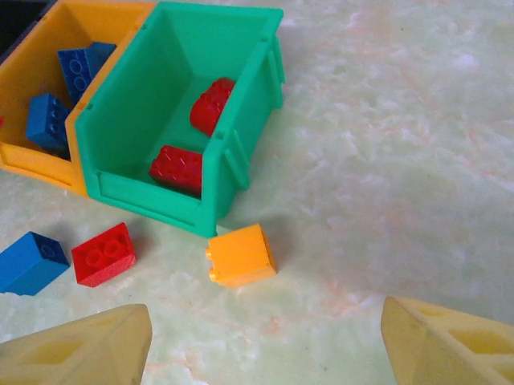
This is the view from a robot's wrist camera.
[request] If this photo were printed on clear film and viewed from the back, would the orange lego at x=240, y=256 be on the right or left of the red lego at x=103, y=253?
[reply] left
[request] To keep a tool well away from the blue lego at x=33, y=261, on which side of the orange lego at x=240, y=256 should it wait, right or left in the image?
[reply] right
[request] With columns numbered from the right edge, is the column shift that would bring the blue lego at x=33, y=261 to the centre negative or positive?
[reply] negative
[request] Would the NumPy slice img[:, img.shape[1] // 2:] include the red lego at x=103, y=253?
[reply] no
